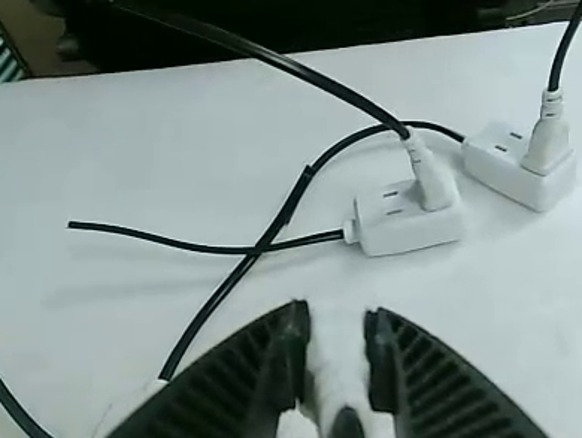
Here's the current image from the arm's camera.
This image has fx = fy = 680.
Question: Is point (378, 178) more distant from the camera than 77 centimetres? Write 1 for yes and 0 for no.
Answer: 0

